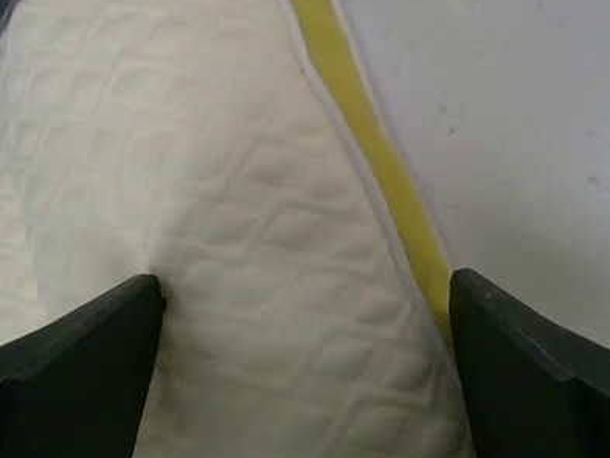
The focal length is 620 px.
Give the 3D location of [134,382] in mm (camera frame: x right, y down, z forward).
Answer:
(-36, 32, 131)

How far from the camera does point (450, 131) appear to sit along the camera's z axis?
19.3 centimetres

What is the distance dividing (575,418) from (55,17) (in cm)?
15.1

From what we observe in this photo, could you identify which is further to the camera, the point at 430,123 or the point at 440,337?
the point at 430,123

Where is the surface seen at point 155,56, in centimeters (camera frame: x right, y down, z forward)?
(-3.5, -4.1, 14.5)

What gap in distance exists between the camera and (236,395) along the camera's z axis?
0.130 meters

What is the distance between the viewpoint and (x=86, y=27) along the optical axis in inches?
6.08

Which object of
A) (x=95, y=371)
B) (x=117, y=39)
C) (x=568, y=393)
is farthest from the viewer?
(x=117, y=39)

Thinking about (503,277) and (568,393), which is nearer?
(568,393)

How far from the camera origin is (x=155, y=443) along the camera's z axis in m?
0.136

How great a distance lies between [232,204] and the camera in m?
0.133

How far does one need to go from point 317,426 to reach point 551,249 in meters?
0.095

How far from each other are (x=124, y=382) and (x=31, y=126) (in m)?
0.077

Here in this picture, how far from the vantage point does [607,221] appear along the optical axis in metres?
0.170

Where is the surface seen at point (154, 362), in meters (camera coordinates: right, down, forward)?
(-0.035, 0.031, 0.145)

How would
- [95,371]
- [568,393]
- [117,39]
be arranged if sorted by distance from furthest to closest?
[117,39] > [95,371] > [568,393]

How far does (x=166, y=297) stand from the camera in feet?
0.453

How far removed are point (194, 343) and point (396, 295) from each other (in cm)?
4.5

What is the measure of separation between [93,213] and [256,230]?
46 mm

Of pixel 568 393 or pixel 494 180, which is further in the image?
pixel 494 180

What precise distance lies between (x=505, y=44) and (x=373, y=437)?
12.6cm

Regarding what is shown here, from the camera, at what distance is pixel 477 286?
12.9 cm

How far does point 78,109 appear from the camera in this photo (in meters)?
0.154
